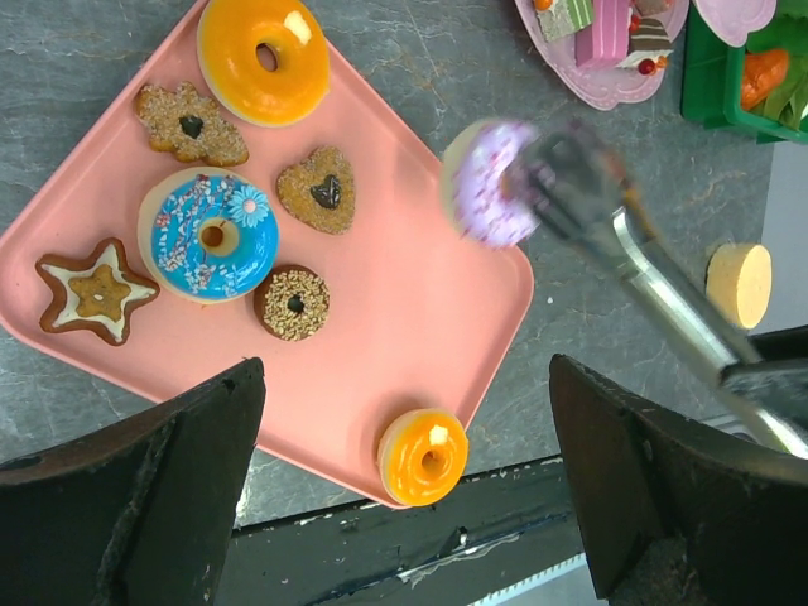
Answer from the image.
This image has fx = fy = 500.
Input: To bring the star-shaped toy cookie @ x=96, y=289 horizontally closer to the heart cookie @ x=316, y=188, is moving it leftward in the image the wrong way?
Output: yes
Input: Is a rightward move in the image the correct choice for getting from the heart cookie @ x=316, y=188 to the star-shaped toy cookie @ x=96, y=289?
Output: no
